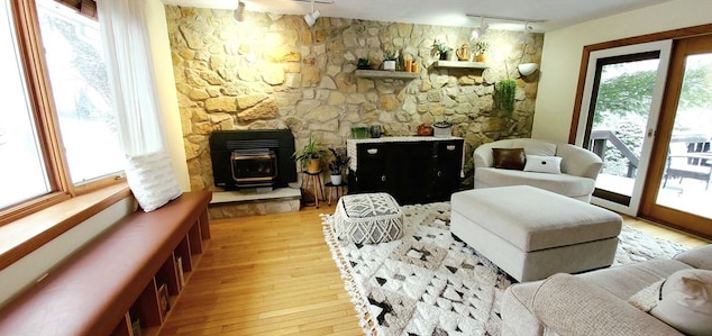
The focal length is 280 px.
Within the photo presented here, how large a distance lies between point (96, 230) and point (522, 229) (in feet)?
8.66

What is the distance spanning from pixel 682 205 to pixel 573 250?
2140 millimetres

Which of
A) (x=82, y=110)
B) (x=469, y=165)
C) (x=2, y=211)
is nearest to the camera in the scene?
(x=2, y=211)

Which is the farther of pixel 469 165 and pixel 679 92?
pixel 469 165

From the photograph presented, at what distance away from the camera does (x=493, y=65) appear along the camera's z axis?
4019mm

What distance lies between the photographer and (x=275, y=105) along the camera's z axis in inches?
133

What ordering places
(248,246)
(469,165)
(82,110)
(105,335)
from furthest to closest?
(469,165) > (248,246) > (82,110) > (105,335)

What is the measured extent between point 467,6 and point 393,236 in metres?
2.53

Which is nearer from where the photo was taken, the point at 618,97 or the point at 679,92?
the point at 679,92

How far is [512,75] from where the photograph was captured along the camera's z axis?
13.6 ft

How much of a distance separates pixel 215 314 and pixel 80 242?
33.3 inches

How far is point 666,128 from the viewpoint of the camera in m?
2.91

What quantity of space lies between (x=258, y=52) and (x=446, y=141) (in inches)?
98.3

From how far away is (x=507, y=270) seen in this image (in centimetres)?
191

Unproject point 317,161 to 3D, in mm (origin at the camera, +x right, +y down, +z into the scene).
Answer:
(-470, -84, 3406)

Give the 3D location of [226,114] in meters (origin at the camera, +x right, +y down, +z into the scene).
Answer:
(-1.52, -0.63, 3.29)

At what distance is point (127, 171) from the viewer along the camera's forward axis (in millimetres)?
2002

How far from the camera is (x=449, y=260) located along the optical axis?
2.21 metres

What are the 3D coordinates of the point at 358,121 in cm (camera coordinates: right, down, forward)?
(4, -61, 373)

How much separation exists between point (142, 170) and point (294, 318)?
5.02 ft

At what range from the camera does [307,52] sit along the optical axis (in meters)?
3.37

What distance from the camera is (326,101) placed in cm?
357

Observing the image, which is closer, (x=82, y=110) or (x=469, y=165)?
(x=82, y=110)
